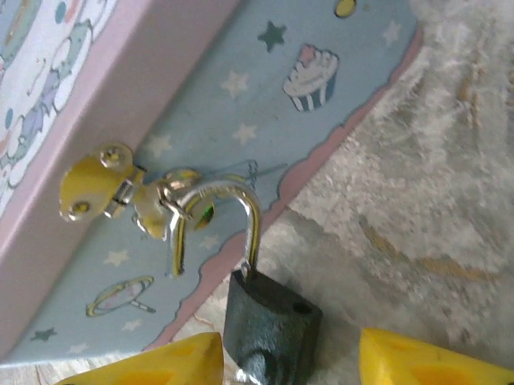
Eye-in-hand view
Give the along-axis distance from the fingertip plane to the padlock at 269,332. Approximately 0.8 cm.
